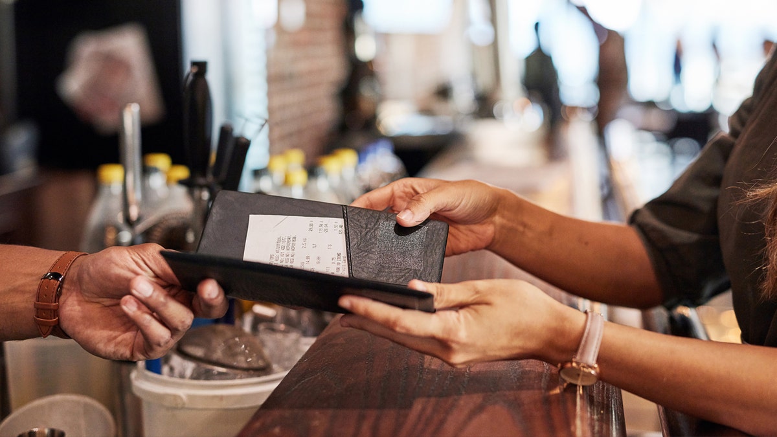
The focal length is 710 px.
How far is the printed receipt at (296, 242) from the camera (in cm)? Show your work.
Endpoints: (246, 232), (346, 249)
Physical span ≈ 12.7 cm
Span in the image = √((346 − 246)² + (249 − 232)²) = 101 px
Distance from the camera = focal length × physical span / span in the image = 710 × 12.7 / 101 = 89.3 cm
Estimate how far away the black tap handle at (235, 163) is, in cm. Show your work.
Endpoints: (243, 136), (228, 190)
Physical span ≈ 9.3 cm
Span in the image = √((243 − 228)² + (190 − 136)²) = 56 px
Distance from the camera = focal length × physical span / span in the image = 710 × 9.3 / 56 = 117.9 cm
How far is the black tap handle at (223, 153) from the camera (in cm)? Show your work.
Endpoints: (228, 123), (217, 183)
Physical span ≈ 10.7 cm
Span in the image = √((228 − 217)² + (183 − 123)²) = 61 px
Distance from the camera = focal length × physical span / span in the image = 710 × 10.7 / 61 = 124.5 cm
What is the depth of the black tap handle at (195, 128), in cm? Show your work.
Endpoints: (198, 60), (197, 180)
Physical span ≈ 20.7 cm
Span in the image = √((198 − 197)² + (180 − 60)²) = 120 px
Distance from the camera = focal length × physical span / span in the image = 710 × 20.7 / 120 = 122.5 cm
